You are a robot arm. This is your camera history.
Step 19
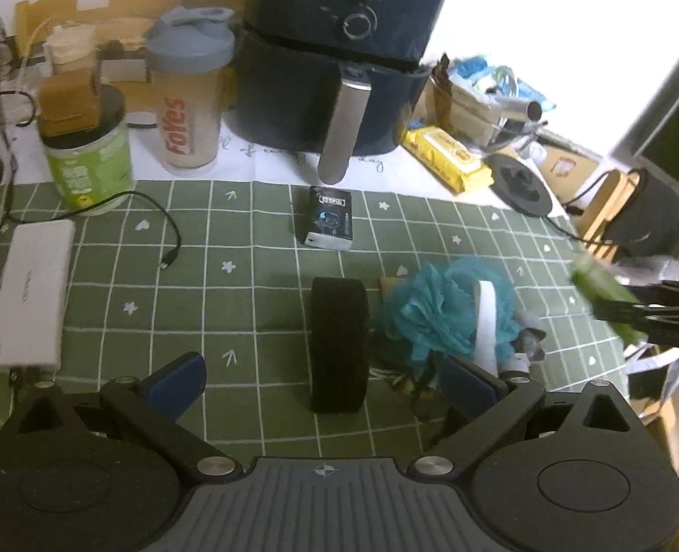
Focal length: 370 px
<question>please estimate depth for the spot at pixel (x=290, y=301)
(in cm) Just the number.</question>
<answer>36.2</answer>
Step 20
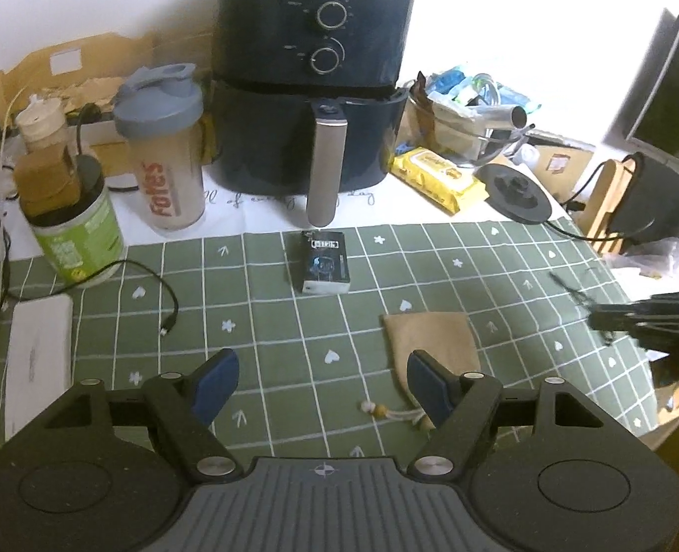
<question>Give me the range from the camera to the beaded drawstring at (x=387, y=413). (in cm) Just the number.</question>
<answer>32.3</answer>
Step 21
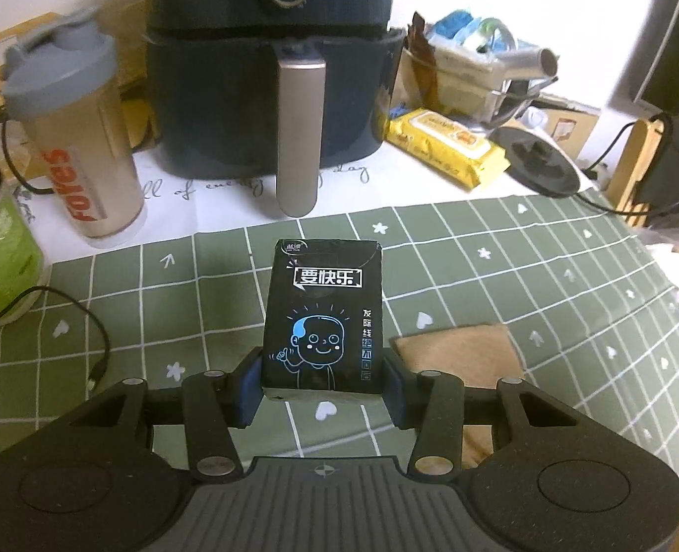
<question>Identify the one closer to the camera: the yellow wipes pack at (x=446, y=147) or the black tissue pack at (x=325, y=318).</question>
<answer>black tissue pack</answer>
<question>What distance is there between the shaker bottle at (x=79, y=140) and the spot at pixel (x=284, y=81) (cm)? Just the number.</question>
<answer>15.0</answer>
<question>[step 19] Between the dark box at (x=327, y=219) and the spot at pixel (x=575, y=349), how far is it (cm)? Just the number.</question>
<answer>38.6</answer>
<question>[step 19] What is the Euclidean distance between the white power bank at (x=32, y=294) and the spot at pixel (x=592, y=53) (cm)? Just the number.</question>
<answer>123.7</answer>
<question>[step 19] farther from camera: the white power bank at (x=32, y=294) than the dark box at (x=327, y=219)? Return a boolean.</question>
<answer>False</answer>
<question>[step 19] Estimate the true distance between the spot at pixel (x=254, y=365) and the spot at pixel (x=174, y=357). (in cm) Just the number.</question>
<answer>7.3</answer>
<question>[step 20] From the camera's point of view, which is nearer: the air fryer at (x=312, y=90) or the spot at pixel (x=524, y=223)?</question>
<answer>air fryer at (x=312, y=90)</answer>
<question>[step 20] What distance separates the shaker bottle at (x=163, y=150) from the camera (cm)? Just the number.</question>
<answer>31.3</answer>
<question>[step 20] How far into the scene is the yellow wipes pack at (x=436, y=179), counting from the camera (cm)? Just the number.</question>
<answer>51.6</answer>
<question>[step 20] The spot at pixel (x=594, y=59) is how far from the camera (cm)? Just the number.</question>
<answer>73.3</answer>
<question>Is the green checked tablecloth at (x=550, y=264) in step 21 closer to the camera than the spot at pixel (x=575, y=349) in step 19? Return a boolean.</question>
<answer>True</answer>
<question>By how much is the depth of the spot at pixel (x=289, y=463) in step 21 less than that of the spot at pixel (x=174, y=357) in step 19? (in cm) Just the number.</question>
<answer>23.6</answer>
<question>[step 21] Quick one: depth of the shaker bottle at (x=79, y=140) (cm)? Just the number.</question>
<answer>19.6</answer>
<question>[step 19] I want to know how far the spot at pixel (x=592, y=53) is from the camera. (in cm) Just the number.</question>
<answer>68.2</answer>
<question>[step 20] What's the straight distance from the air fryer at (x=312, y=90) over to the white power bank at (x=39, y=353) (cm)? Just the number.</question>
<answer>41.0</answer>
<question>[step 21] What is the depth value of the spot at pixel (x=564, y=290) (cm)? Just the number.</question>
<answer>33.3</answer>
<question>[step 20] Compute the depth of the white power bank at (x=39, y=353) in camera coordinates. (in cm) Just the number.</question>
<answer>26.8</answer>
